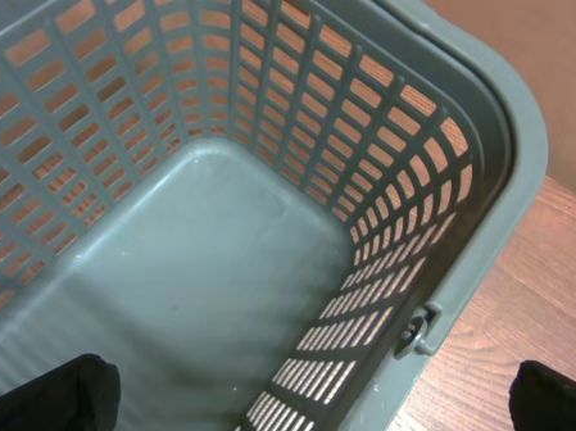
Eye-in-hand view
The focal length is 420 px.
**Question:** How far would my fingertips travel in a straight line to get to the grey basket @ (502, 128)? Tell me briefly.
**Answer:** Distance from the claw tips to the grey basket @ (502, 128) is estimated at 7.7 inches.

